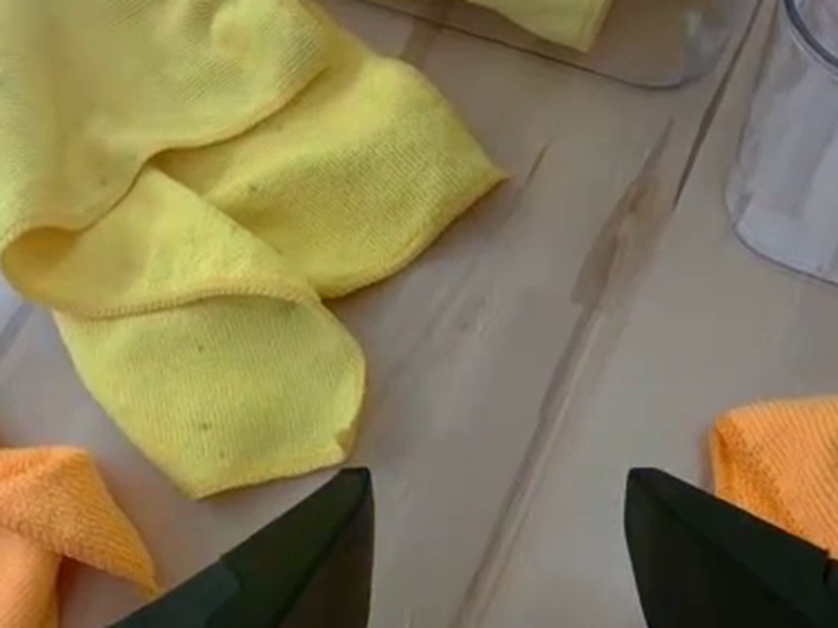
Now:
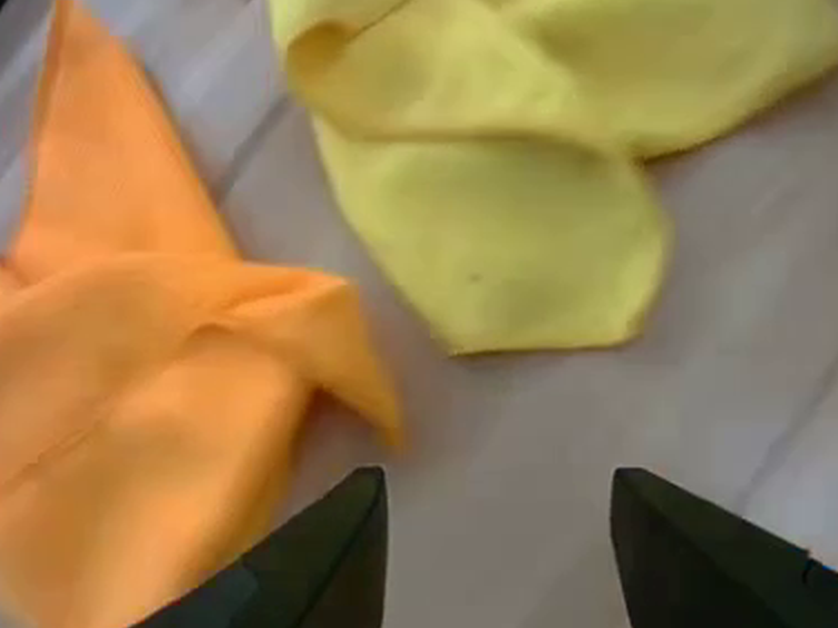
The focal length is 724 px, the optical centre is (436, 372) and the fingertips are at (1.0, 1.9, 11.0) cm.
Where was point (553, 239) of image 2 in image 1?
[269, 380]
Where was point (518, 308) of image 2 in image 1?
[247, 446]
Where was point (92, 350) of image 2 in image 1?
out of view
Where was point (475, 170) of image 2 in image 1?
[192, 331]
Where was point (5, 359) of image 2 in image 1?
out of view
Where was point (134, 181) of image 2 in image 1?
out of view
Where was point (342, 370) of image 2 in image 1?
[85, 535]
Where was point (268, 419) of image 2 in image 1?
[20, 597]
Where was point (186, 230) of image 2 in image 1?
out of view
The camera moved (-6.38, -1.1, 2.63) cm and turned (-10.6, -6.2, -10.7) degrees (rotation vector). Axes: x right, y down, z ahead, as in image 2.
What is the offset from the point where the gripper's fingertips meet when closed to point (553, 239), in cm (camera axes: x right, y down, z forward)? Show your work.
Same point in image 1: (269, 380)
Lens distortion: small
With the camera's turn undone = (269, 380) rotated by (10.6, 6.2, 10.7) degrees = (361, 222)
Shift in x = 361 - 553 = -192 px
Pixels from centre = 361 - 436 = -75 px
Depth = (focal length * move right - pixels from centre * move ahead) / shift = (724 * (-6.38) - (-75) * 2.63) / (-192) = (-4619.12 - (-197.25)) / (-192) = -4421.87 / (-192) = 23.0 cm
Right of the camera = (x - centre x) * depth / focal length = (553 - 436) * 23.0 / 724 = 3.7 cm
Down from the camera = (y - centre y) * depth / focal length = (239 - 372) * 23.0 / 724 = -4.2 cm
From the fingertips = (right, down, depth) - fingertips = (3.7, -4.2, 23.0) - (1.0, 1.9, 11.0) = (2.7, -6.1, 12.0) cm
Would the fingertips close on that exact spot? no
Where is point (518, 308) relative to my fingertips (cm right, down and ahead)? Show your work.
Same point in image 1: (247, 446)
Lens distortion: small
With the camera's turn undone = (247, 446) rotated by (10.6, 6.2, 10.7) degrees = (330, 284)
Shift in x = 330 - 518 = -188 px
Pixels from centre = 330 - 436 = -106 px
Depth = (focal length * move right - pixels from centre * move ahead) / shift = (724 * (-6.38) - (-106) * 2.63) / (-188) = (-4619.12 - (-278.78)) / (-188) = -4340.34 / (-188) = 23.1 cm
Right of the camera = (x - centre x) * depth / focal length = (518 - 436) * 23.1 / 724 = 2.6 cm
Down from the camera = (y - centre y) * depth / focal length = (308 - 372) * 23.1 / 724 = -2.0 cm
From the fingertips = (right, down, depth) - fingertips = (2.6, -2.0, 23.1) - (1.0, 1.9, 11.0) = (1.6, -3.9, 12.1) cm
Would the fingertips close on that exact spot? no
